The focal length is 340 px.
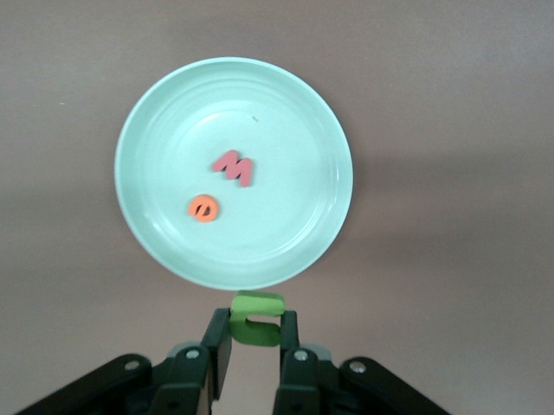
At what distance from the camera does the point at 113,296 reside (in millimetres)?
339

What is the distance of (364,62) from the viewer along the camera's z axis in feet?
0.917

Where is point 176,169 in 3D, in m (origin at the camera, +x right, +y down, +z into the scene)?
(-0.092, -0.035, 0.298)

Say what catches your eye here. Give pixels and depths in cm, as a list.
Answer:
- green plate (174, 147): 29.2 cm

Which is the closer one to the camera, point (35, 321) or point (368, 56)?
point (368, 56)

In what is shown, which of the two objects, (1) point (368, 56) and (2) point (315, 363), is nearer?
(2) point (315, 363)

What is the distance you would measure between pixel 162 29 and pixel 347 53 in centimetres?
15.4

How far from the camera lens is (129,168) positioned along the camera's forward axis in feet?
0.926

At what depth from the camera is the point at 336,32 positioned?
273 millimetres

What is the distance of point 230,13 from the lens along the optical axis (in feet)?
0.884

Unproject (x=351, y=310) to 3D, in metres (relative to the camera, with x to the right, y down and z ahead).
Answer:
(0.074, 0.105, 0.343)

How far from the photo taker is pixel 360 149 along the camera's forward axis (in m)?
0.299

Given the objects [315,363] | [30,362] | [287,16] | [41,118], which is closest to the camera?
[315,363]

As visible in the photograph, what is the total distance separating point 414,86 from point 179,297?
0.297 m

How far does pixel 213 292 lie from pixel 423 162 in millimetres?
237

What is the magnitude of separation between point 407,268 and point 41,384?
1.364 feet

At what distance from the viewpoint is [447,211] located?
1.030 ft

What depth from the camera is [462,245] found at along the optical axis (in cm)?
32.3
